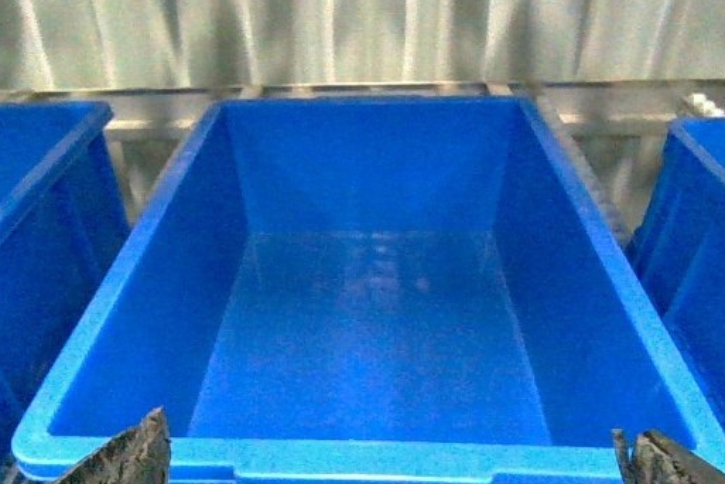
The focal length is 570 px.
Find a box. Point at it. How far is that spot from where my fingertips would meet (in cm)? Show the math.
Where the fingertips would meet: at (393, 446), depth ≈ 10.0 cm
Box: at (363, 463), depth ≈ 26.3 cm
Forward = object depth - fingertip depth = 26.3 - 10.0 = 16.3 cm
Right of the fingertips ≈ -0.1 cm
Down from the fingertips ≈ 4.4 cm
Total distance = sqrt(forward^2 + right^2 + down^2) = sqrt(16.3^2 + (-0.1)^2 + 4.4^2) = 16.9 cm
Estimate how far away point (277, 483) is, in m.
0.27
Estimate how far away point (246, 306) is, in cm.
63.5
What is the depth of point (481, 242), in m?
0.73
